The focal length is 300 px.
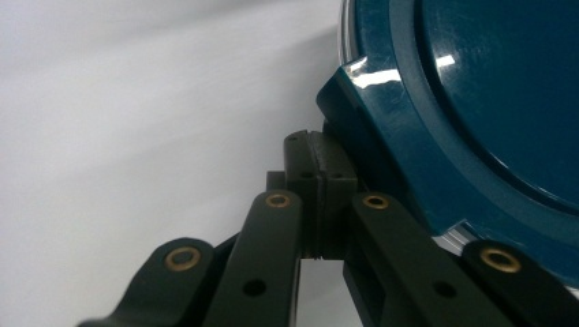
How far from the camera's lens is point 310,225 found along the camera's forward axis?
86 millimetres

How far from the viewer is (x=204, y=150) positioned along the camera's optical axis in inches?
5.21

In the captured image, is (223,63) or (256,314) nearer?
(256,314)

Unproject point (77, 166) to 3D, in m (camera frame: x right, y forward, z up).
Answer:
(-0.089, 0.123, -0.001)

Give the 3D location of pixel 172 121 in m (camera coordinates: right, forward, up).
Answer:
(-0.052, 0.132, 0.019)

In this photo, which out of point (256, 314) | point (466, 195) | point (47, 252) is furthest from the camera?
point (47, 252)

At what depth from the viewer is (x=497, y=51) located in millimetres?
93

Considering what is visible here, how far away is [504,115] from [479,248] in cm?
5.0

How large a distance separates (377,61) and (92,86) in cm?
12.0

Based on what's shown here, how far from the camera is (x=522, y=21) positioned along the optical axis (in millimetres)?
94

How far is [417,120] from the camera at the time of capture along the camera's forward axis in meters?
0.088

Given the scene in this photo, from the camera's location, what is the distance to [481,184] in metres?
0.088

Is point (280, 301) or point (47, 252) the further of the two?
point (47, 252)

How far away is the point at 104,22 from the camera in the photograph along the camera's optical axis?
0.136 meters

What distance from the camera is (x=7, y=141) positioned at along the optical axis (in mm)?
120

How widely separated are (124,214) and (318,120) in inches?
3.76

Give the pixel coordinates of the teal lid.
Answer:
(492, 87)

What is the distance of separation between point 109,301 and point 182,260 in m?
0.079
